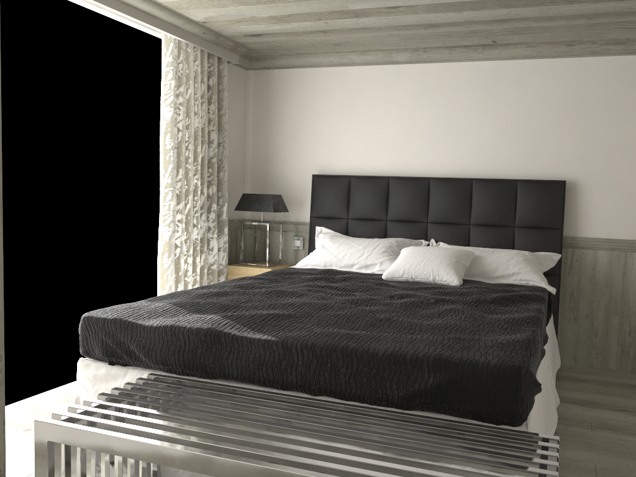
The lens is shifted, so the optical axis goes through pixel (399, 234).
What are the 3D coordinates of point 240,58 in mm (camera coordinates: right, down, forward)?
(-1573, -1738, 5365)

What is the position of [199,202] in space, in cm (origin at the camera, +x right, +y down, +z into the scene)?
(-177, -28, 482)

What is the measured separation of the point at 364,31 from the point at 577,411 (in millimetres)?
3363

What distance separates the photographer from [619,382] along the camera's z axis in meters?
4.39

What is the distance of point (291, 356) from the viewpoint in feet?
7.79

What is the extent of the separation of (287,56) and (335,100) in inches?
25.5

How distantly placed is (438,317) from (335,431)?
1071 mm

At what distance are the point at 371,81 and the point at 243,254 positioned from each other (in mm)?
2247

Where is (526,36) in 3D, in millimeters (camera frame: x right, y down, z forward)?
(1052, -1631, 4468)

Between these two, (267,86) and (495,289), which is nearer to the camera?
(495,289)

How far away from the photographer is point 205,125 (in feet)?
15.9

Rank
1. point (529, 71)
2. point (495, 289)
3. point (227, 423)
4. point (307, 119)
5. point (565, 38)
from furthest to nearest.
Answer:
1. point (307, 119)
2. point (529, 71)
3. point (565, 38)
4. point (495, 289)
5. point (227, 423)

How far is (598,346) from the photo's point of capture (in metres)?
4.75

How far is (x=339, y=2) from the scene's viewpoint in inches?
151

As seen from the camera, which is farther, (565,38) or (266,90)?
(266,90)

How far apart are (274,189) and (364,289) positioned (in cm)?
235

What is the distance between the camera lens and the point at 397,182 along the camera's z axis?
511cm

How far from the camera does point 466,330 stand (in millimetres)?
2634

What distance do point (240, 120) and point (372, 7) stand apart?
2.24 metres

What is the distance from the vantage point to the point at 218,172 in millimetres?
5091

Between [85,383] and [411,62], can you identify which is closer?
[85,383]

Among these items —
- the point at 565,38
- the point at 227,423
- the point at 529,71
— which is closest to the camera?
the point at 227,423

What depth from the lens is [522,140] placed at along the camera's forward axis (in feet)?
15.9
